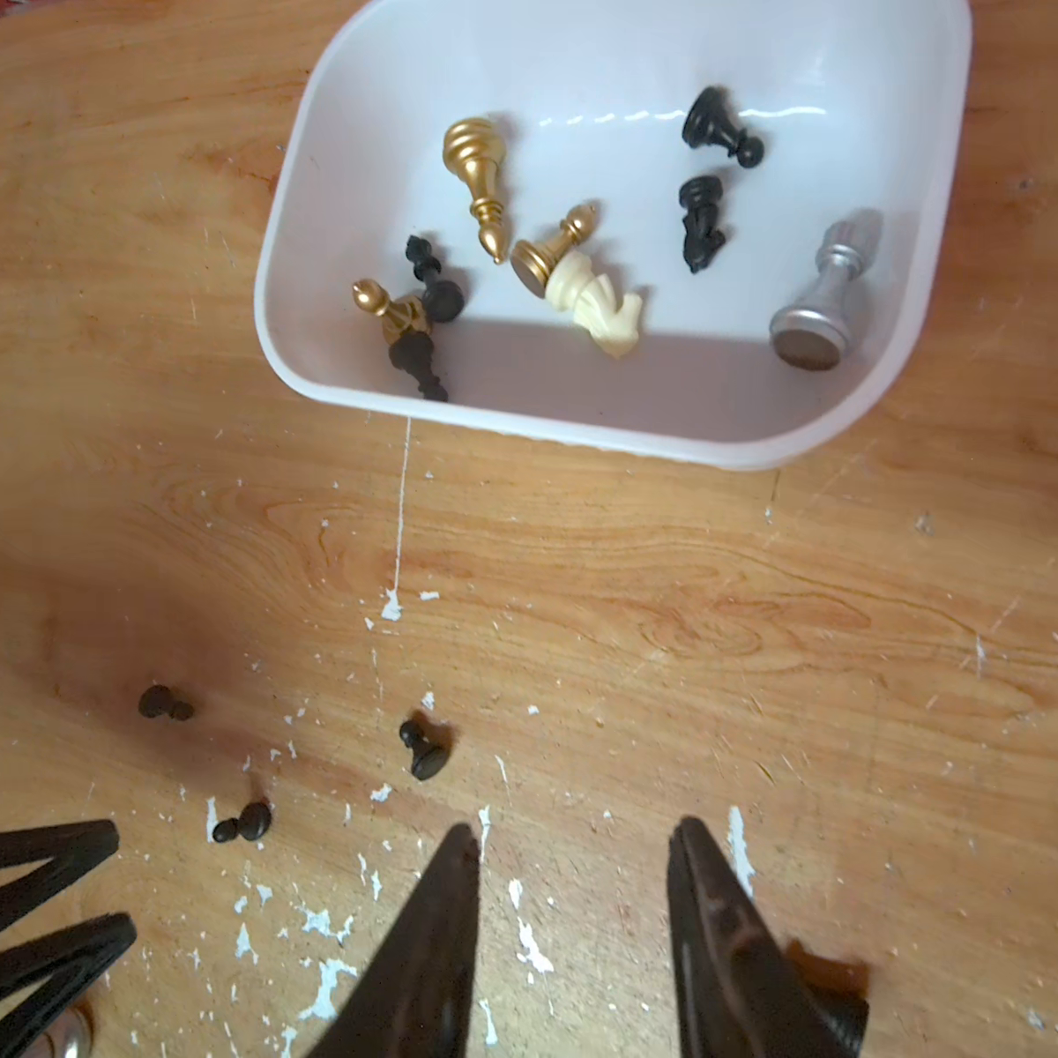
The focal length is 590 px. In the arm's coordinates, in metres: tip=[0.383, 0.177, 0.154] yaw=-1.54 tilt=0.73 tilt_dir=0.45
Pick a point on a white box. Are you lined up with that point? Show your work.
White box: pixel (666, 65)
Going straight down, the gripper lands at: (707, 733)
Error right in the picture: about -0.002 m
Error up in the picture: about 0.244 m
Picture right, in the arm's axes = (cos(yaw), sin(yaw)) = (cos(-1.54), sin(-1.54)) = (0.031, -1.000)
Picture up, in the arm's axes = (-sin(yaw), cos(yaw)) = (1.000, 0.031)
Move = error right * picture right + error up * picture up = -0.002 * (0.031, -1.000) + 0.244 * (1.000, 0.031) = (0.244, 0.010) m
Target = tip + move = (0.383, 0.177) + (0.244, 0.010) = (0.627, 0.187) m
Length of the move = sqrt(0.244^2 + 0.010^2) = 0.244 m
Lined up (within 0.02 m)? 0.244 >= 0.02, so no
